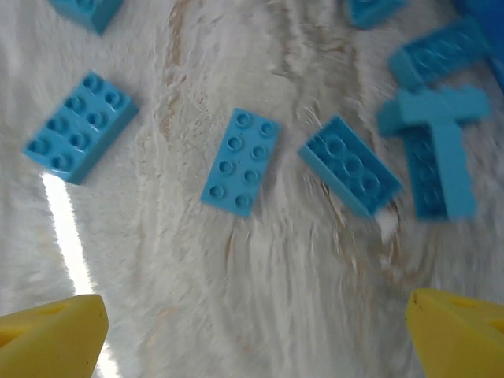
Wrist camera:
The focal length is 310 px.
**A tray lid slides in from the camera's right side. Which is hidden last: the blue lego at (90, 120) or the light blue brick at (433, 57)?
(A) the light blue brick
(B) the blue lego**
B

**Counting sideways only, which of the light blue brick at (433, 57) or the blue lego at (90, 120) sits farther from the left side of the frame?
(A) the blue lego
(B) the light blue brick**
B

